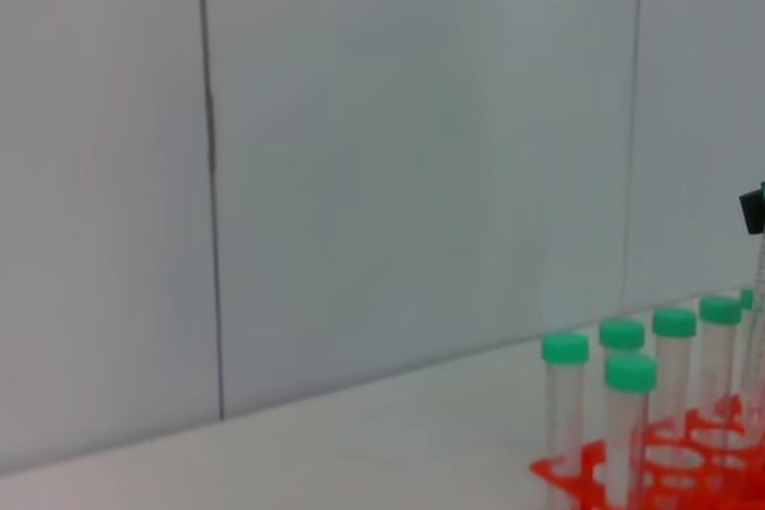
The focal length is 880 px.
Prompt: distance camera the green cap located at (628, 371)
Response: About 0.364 meters.

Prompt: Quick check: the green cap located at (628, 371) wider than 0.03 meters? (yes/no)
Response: No.

